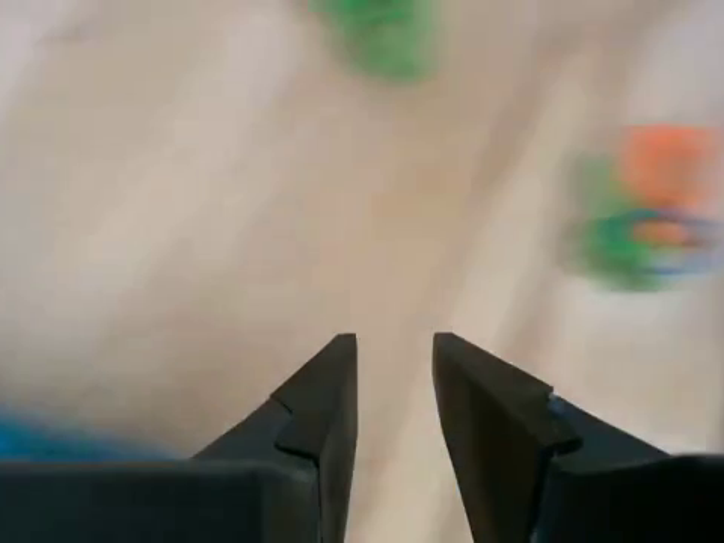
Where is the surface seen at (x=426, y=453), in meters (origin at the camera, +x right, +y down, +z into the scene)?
(0.030, 0.085, 0.229)

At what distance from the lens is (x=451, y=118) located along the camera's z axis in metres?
0.253

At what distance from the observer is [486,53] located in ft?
0.876

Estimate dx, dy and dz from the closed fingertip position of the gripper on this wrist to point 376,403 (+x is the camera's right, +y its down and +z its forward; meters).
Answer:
(-0.001, 0.040, 0.112)

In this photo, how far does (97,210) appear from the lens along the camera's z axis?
181 mm

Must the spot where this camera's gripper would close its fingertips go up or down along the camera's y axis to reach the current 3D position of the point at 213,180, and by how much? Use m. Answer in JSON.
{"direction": "up", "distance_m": 0.058}

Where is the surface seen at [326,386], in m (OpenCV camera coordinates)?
(-0.006, 0.018, 0.077)

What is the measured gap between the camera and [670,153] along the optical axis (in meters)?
0.322

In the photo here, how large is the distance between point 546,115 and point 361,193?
129 millimetres

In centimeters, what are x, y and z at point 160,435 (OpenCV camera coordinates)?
(-7.7, 6.3, 18.3)

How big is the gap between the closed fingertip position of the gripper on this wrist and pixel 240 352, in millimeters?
106

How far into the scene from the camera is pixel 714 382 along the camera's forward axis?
0.321 m

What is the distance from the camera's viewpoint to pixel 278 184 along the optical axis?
0.212m

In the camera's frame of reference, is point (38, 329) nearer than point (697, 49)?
Yes

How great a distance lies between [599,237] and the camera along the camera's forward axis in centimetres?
28.8

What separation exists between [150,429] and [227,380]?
0.033m

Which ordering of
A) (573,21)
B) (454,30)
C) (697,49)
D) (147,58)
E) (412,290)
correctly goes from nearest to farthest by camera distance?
(147,58) → (412,290) → (454,30) → (573,21) → (697,49)

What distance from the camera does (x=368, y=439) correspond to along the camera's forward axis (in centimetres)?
21.8

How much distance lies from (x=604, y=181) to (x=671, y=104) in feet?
0.294

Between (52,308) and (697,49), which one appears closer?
(52,308)

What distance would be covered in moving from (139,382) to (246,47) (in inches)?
5.77

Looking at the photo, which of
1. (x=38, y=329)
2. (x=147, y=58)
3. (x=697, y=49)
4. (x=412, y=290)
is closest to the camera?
(x=38, y=329)

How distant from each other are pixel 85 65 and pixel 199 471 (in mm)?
200

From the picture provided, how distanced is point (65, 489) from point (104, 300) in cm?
16.3

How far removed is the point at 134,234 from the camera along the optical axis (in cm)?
18.6

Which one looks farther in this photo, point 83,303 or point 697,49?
point 697,49

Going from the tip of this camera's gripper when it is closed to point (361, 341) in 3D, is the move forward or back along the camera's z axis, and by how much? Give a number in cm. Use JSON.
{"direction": "forward", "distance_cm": 11.1}
